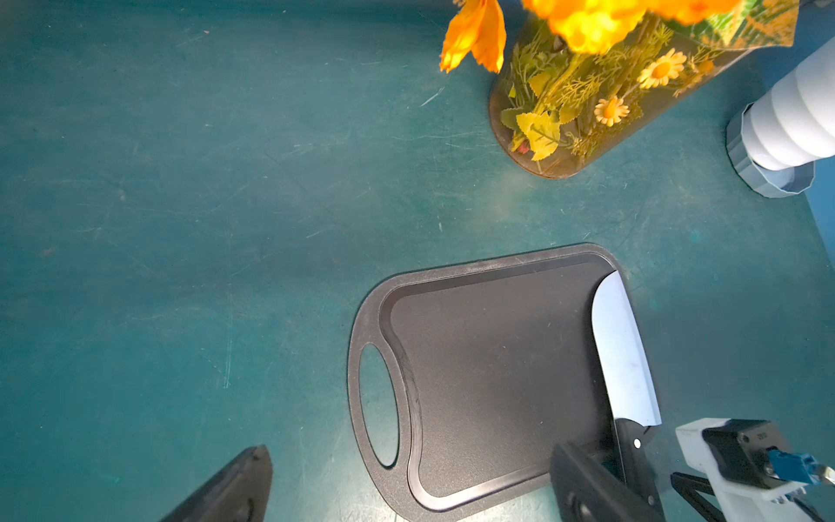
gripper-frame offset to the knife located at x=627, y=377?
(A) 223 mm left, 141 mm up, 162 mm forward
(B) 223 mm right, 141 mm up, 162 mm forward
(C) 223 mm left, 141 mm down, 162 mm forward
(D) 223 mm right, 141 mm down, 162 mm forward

D

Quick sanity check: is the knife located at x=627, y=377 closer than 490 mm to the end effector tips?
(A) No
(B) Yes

B

